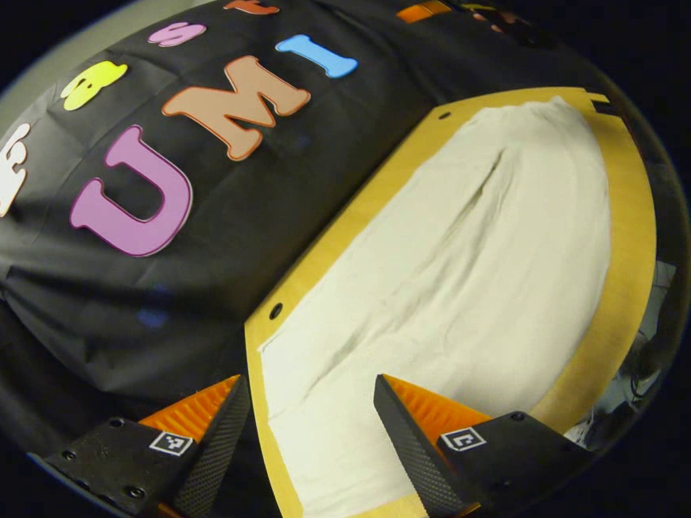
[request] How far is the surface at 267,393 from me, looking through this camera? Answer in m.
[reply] 0.386m.
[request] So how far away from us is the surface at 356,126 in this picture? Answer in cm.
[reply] 64.0cm.
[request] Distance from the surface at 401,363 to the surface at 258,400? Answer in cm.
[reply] 30.9cm.
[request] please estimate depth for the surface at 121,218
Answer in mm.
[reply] 406mm.
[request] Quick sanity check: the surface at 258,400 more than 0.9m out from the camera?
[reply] No.
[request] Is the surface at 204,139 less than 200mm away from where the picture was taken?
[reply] No.
